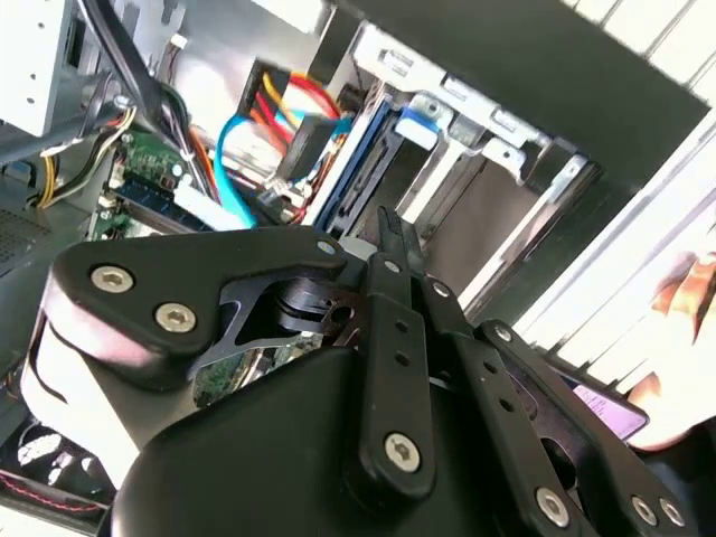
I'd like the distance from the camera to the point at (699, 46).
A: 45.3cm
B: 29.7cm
B
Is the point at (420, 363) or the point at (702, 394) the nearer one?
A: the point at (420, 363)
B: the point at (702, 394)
A
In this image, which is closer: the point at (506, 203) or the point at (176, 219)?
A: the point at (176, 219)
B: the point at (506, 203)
B
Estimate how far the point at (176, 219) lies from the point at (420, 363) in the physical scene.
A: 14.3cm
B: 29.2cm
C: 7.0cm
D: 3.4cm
B
